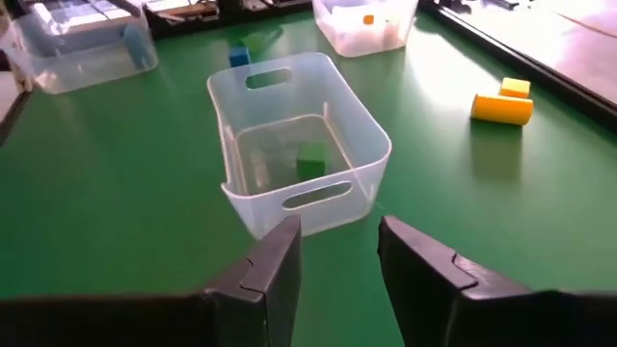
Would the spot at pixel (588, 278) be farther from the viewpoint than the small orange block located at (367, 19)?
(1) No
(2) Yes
(1) No
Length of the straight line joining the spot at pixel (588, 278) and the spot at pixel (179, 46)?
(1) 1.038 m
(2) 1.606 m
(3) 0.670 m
(3) 0.670 m
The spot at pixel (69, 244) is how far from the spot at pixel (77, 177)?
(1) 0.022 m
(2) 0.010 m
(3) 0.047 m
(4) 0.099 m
(4) 0.099 m
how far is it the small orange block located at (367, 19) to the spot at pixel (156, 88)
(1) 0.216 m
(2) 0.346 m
(2) 0.346 m
